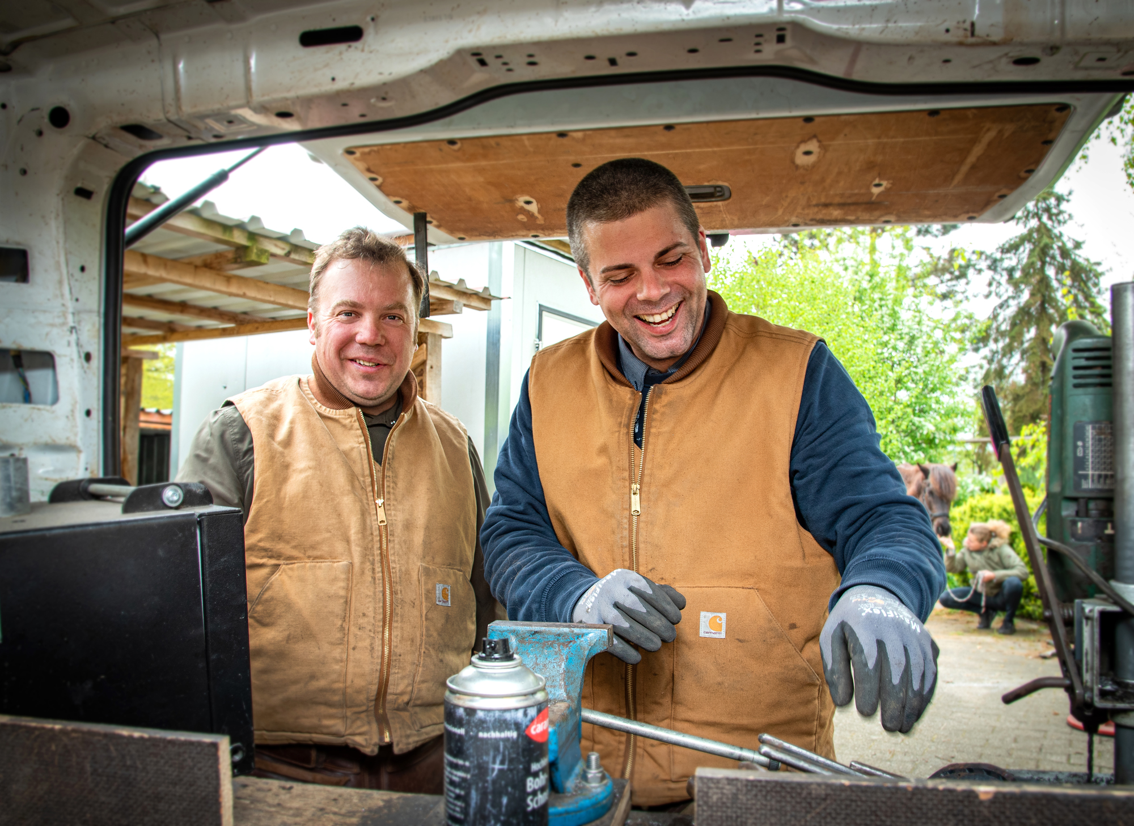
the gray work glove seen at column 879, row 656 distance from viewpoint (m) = 1.39
